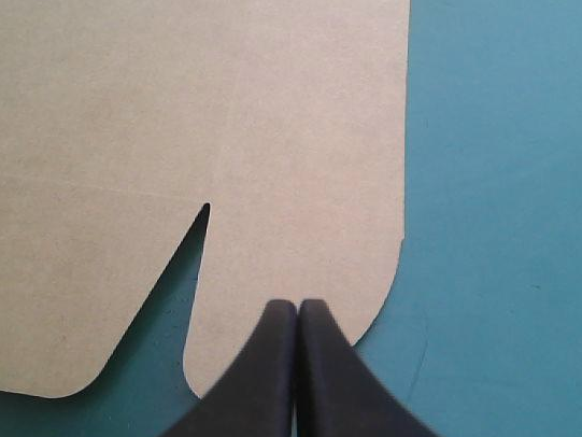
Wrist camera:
| closer one (the spot at pixel [321, 191], the spot at pixel [48, 376]) | the spot at pixel [48, 376] |
| distance camera to the spot at pixel [143, 418] | 23.2 centimeters |
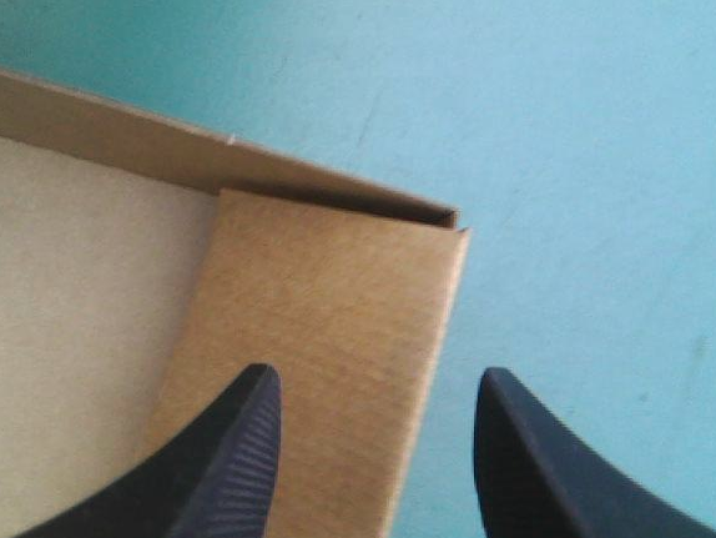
| closer one (the spot at pixel [237, 438], the spot at pixel [648, 192]) | the spot at pixel [237, 438] |
| distance camera to the spot at pixel [151, 345] | 27.4 centimeters |
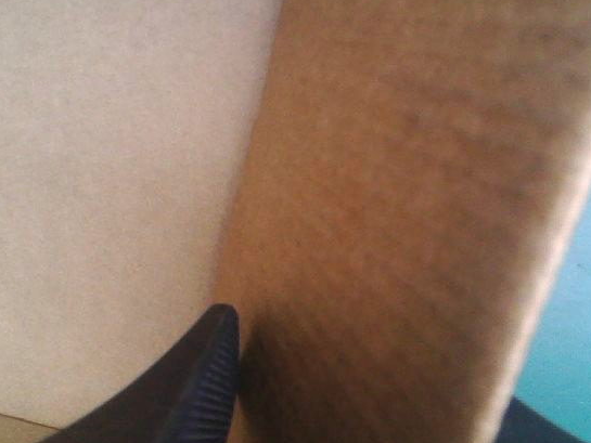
| closer one (the spot at pixel [35, 184], the spot at pixel [223, 356]) | the spot at pixel [223, 356] |
| distance camera to the spot at pixel [210, 28] | 15.3 centimeters |
